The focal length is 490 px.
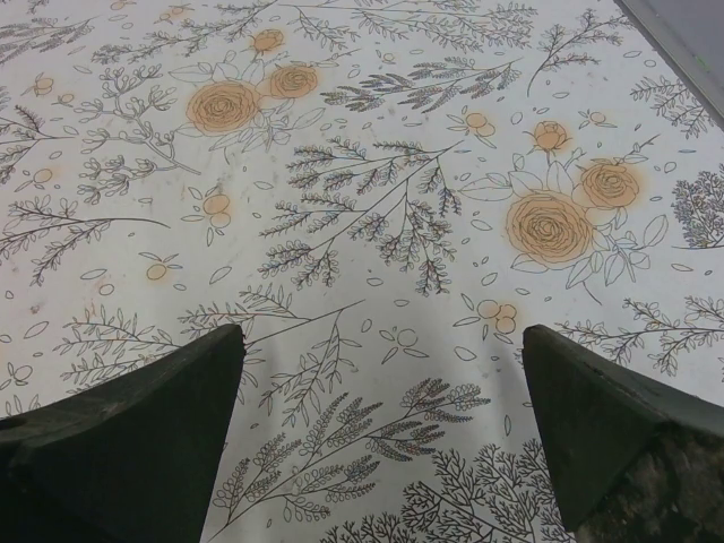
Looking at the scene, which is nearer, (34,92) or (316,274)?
(316,274)

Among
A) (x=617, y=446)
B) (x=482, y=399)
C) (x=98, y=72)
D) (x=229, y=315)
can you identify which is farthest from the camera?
(x=98, y=72)

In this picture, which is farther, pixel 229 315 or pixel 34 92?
pixel 34 92

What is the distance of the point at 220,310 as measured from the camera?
0.697 feet

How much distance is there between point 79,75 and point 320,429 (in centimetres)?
24.8

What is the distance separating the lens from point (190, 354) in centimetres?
11.8

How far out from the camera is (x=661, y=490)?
0.239 feet

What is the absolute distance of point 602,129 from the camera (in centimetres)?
24.6

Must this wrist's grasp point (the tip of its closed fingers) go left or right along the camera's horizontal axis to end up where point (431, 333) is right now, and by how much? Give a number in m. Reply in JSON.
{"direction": "right", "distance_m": 0.023}

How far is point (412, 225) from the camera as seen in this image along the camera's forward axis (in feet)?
0.741

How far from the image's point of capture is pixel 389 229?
226 millimetres

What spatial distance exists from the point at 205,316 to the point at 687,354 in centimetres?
19.9

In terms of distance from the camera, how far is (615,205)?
224 mm

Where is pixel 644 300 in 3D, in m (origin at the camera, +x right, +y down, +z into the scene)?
(0.119, 0.012, 0.200)

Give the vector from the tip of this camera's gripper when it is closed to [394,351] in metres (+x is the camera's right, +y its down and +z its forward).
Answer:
(0.007, 0.012, 0.050)

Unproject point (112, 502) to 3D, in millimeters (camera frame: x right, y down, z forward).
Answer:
(-41, 38, 81)

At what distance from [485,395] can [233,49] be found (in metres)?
0.241

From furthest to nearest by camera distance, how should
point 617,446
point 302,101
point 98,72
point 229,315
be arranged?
point 98,72
point 302,101
point 229,315
point 617,446

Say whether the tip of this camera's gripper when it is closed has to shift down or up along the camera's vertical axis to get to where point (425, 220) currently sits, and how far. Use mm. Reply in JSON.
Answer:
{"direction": "up", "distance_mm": 44}

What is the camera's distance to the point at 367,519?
0.170 m

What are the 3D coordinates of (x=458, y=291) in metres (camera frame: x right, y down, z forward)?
(0.042, 0.009, 0.209)

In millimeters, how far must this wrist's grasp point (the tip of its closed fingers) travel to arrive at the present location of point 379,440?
55

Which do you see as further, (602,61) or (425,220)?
(602,61)

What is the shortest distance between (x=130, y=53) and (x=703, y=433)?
1.086ft

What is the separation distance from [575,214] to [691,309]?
2.49 inches

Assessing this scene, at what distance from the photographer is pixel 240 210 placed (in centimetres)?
23.6

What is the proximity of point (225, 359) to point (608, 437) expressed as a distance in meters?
0.096
